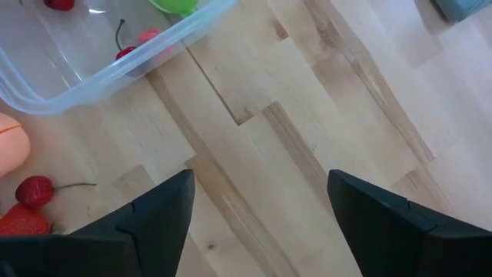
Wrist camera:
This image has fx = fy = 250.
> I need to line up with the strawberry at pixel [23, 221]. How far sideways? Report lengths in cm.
17.3 centimeters to the left
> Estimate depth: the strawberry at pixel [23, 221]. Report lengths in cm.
18.2 centimeters
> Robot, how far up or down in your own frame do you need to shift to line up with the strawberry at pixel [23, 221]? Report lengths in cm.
6.6 centimeters down
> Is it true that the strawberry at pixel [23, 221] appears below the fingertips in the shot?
yes
